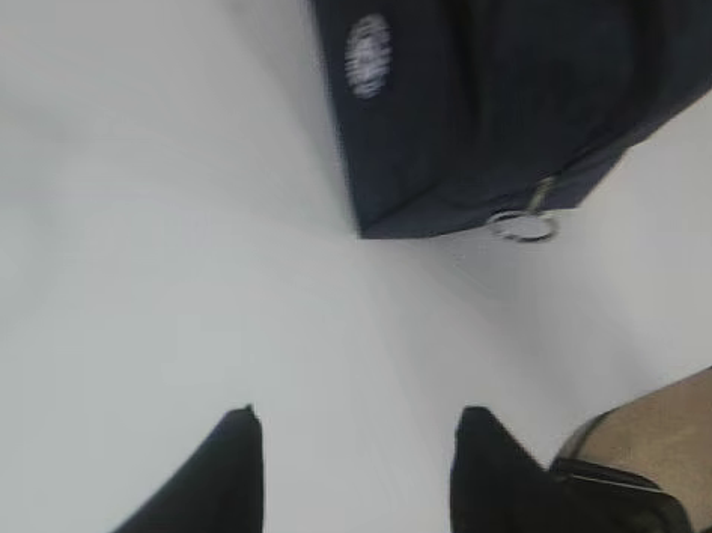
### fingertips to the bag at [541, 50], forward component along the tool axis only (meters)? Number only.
0.155

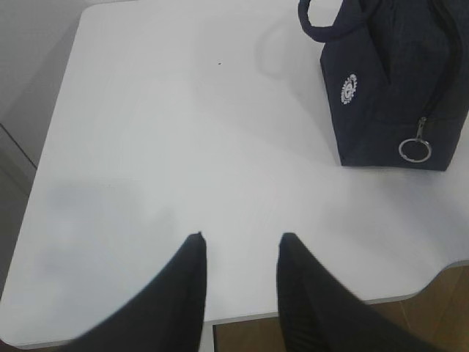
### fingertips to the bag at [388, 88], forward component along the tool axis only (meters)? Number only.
0.261

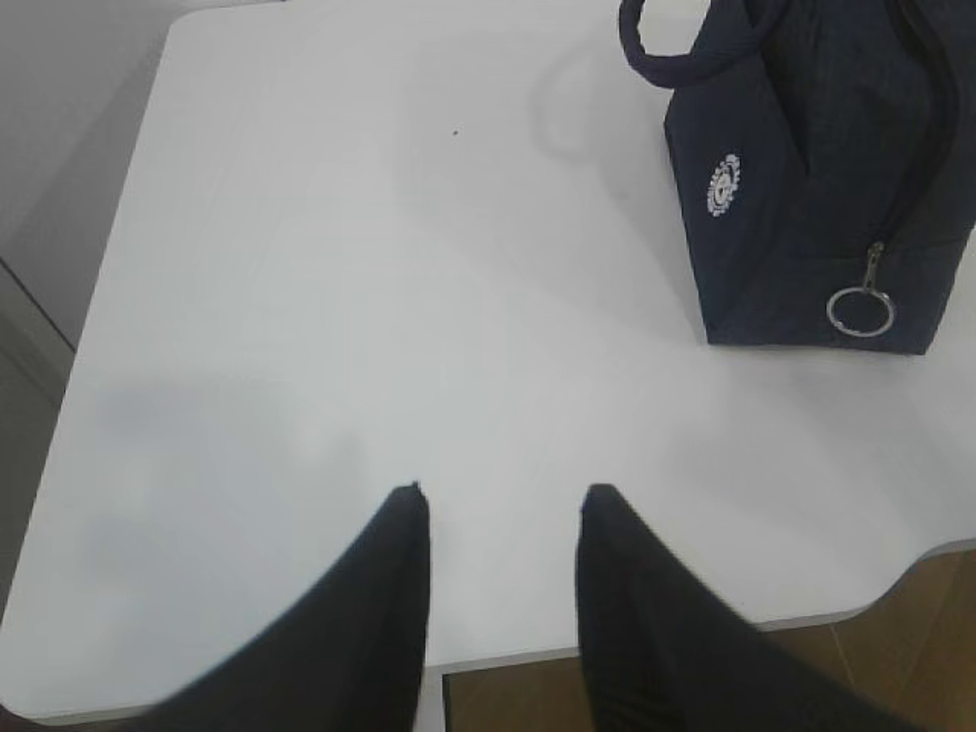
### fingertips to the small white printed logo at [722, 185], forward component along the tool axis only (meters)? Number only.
0.343

